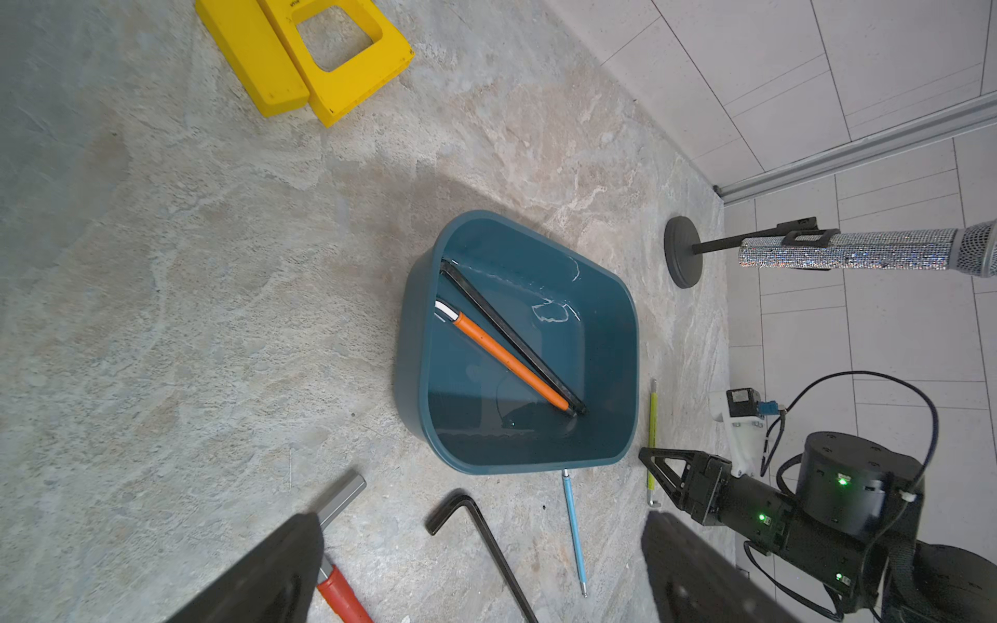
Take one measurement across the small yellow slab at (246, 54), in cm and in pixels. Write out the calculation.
Actual size ≈ 3.2 cm
Edges: (230, 64), (277, 36)
Apparent size = √((277 - 230)² + (64 - 36)²) = 55 px
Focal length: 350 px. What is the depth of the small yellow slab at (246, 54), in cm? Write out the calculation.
Distance from the camera = focal length × actual size / apparent size = 350 × 3.2 / 55 = 20.4 cm
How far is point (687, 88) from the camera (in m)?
0.52
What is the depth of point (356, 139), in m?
0.25
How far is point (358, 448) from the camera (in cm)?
23.4
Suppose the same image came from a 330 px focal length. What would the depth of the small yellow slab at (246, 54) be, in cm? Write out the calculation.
Distance from the camera = focal length × actual size / apparent size = 330 × 3.2 / 55 = 19.2 cm
